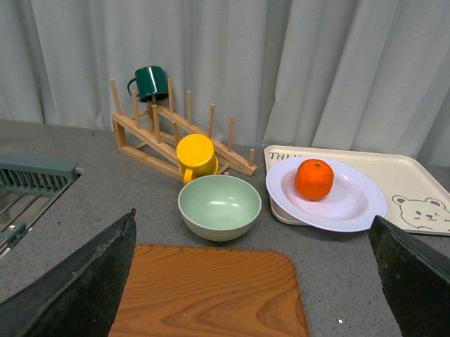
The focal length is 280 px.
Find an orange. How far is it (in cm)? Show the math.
Location: (314, 177)
Endpoints: (314, 159), (314, 200)
Size in the image = 200 - 159 = 41 px
Actual size ≈ 8.1 cm
Depth = focal length × actual size / size in the image = 280 × 8.1 / 41 = 55.3 cm
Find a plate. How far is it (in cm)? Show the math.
Location: (355, 199)
Endpoints: (267, 174), (384, 213)
Size in the image = √((384 - 267)² + (213 - 174)²) = 123 px
Actual size ≈ 22.9 cm
Depth = focal length × actual size / size in the image = 280 × 22.9 / 123 = 52.1 cm
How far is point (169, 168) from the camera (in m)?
0.612
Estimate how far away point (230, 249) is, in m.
0.438
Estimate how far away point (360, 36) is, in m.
0.564
